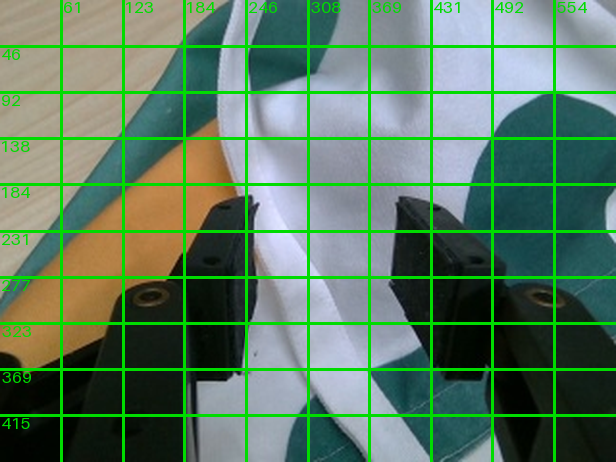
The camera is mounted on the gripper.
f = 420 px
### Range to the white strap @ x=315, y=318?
Along the camera's viewing axis, the white strap @ x=315, y=318 is 17.2cm out.

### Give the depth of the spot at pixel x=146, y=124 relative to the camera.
The z-distance from the camera to the spot at pixel x=146, y=124 is 18.1cm.

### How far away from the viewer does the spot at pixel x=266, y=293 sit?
The distance between the lens and the spot at pixel x=266, y=293 is 17.3cm.

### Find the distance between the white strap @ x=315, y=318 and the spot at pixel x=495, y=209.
Going straight from the white strap @ x=315, y=318 to the spot at pixel x=495, y=209 covers 8.6cm.

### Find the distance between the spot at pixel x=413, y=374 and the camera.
Along the camera's viewing axis, the spot at pixel x=413, y=374 is 17.8cm out.

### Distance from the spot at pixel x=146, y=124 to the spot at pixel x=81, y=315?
A string stretched from the spot at pixel x=81, y=315 to the spot at pixel x=146, y=124 would measure 8.6cm.

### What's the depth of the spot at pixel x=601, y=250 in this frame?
Relative to the camera, the spot at pixel x=601, y=250 sits at a depth of 20.9cm.

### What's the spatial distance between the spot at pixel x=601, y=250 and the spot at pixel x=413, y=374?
A straight line from the spot at pixel x=601, y=250 to the spot at pixel x=413, y=374 would be 11.7cm long.

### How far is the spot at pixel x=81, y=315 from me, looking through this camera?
The camera sees the spot at pixel x=81, y=315 at a depth of 14.1cm.

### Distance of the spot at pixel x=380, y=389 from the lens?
From the lens, the spot at pixel x=380, y=389 is about 17.1cm away.

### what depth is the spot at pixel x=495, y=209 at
The spot at pixel x=495, y=209 lies at roughly 17.1cm from the camera.

